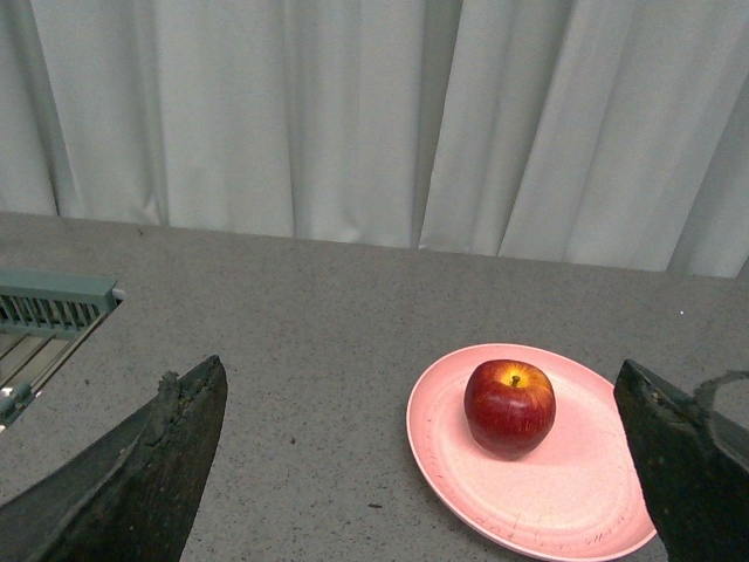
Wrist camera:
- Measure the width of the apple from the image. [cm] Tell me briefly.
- Something like 7.4 centimeters.
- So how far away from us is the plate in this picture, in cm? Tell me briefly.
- The camera is 38.6 centimeters from the plate.
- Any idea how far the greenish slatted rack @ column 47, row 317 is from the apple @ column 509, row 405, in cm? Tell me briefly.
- That's roughly 58.8 centimeters.
